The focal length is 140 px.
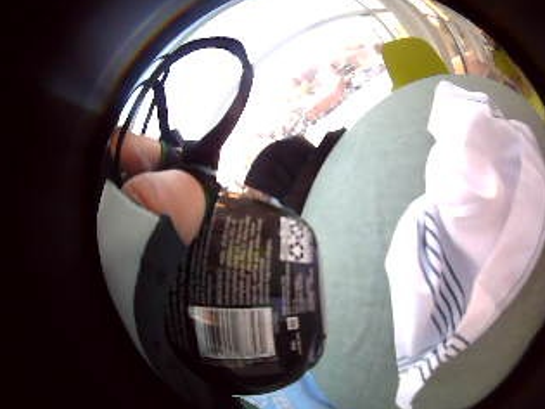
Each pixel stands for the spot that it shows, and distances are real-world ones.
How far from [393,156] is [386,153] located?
1.9 centimetres

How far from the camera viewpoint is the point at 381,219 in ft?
0.499

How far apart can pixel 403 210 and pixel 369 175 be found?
0.304 feet

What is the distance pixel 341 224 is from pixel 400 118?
0.810ft

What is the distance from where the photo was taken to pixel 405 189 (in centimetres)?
12.7

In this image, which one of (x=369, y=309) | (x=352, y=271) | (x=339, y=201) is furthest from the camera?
(x=339, y=201)

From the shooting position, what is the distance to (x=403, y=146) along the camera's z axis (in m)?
0.142

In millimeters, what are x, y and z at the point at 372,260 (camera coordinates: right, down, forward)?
(128, 79, 146)

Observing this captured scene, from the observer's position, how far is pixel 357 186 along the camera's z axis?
21.4cm

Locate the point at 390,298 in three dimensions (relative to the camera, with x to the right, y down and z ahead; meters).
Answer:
(0.127, 0.118, 0.101)

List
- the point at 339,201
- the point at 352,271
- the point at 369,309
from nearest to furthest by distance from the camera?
the point at 369,309
the point at 352,271
the point at 339,201

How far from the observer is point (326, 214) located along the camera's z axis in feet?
0.887

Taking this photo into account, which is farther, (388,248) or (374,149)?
(374,149)

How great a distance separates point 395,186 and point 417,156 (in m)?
0.061

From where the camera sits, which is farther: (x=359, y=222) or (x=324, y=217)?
(x=324, y=217)

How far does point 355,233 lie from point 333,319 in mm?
152

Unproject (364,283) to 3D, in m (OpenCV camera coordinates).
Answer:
(0.114, 0.110, 0.142)

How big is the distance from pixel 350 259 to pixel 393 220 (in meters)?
0.086

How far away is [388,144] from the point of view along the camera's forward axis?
0.569 feet

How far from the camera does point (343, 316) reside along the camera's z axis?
0.492 feet

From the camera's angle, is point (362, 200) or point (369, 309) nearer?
point (369, 309)

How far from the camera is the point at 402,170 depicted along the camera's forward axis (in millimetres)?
138

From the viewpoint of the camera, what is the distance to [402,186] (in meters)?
0.133
